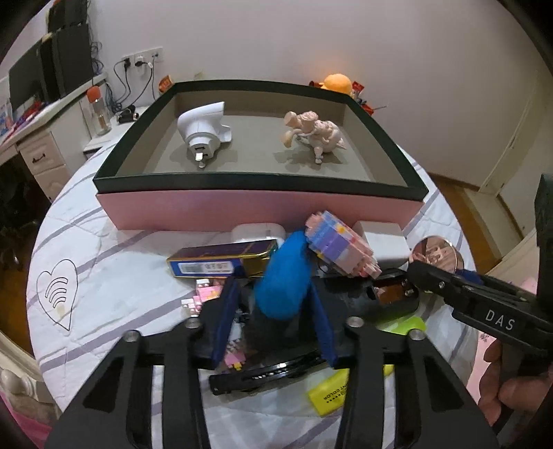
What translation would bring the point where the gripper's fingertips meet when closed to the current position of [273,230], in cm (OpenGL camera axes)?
(0.2, 3.2, -2.5)

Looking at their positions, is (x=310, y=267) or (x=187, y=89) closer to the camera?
(x=310, y=267)

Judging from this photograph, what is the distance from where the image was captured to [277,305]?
0.301 feet

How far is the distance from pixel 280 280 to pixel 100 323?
138 millimetres

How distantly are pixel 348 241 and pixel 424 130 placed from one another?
1719mm

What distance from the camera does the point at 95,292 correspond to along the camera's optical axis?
0.391 feet

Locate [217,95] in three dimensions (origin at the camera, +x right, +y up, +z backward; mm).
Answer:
(-82, 200, -272)

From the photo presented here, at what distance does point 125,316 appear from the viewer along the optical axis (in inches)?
4.54

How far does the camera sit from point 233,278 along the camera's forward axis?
11.1 cm

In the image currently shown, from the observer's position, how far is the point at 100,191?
123mm

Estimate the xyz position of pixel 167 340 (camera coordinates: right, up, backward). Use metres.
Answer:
(-0.038, -0.041, -0.063)

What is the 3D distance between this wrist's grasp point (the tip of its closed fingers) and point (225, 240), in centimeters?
5.5

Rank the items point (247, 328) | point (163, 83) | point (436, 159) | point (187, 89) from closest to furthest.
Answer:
point (247, 328) → point (187, 89) → point (163, 83) → point (436, 159)

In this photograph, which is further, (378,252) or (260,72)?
(260,72)

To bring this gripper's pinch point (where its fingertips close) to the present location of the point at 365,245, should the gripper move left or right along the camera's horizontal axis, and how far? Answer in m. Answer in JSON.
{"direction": "right", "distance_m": 0.061}

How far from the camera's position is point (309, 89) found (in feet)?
0.91

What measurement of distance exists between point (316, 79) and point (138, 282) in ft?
3.96

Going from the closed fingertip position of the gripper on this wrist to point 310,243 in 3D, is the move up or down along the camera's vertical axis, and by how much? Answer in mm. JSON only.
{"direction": "up", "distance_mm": 25}

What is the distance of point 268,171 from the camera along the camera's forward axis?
0.22 meters

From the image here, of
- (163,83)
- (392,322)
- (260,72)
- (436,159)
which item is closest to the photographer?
(392,322)

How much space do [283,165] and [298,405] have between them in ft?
0.72

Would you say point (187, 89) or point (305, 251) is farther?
point (187, 89)

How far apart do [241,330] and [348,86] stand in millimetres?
1089

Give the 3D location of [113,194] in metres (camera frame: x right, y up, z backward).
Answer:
(-0.118, 0.024, -0.127)

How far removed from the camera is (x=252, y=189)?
5.42 inches

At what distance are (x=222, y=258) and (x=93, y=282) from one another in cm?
11.7

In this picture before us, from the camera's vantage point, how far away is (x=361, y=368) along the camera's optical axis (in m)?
0.05
